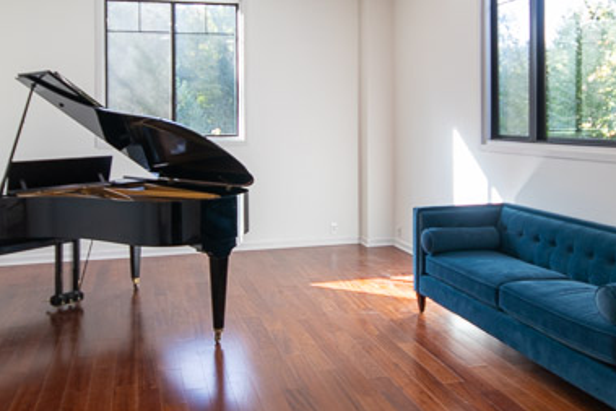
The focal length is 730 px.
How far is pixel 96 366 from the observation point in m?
4.21

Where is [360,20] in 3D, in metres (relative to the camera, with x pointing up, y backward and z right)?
(1.99, -7.68, 0.56)

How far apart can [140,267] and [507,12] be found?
3.84 metres

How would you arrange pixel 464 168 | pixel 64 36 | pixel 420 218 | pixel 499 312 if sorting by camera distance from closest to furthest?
pixel 499 312
pixel 420 218
pixel 464 168
pixel 64 36

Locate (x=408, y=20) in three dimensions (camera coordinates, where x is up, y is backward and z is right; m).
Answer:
(1.85, -7.10, 1.01)

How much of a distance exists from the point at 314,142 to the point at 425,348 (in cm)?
382

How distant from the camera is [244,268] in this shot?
6.74 metres

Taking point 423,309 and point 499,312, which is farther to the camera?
point 423,309

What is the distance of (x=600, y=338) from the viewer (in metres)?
3.00

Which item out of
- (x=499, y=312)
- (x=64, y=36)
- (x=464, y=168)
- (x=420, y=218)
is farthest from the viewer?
(x=64, y=36)

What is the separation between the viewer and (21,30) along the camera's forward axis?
7040mm

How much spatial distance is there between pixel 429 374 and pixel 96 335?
2169mm

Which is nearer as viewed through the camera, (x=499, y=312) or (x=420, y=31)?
(x=499, y=312)

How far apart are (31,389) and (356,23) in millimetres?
5151

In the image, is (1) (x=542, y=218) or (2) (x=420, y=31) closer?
(1) (x=542, y=218)

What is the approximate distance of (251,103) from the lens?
7.54m

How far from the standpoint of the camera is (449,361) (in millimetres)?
4073

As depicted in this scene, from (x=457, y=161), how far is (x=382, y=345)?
7.48 ft

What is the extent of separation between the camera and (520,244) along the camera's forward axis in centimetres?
464

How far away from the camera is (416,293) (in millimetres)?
5040

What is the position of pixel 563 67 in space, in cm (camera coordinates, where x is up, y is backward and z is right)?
(93, -473, 172)

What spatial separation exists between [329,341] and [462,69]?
272 cm

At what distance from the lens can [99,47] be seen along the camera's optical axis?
7213 mm
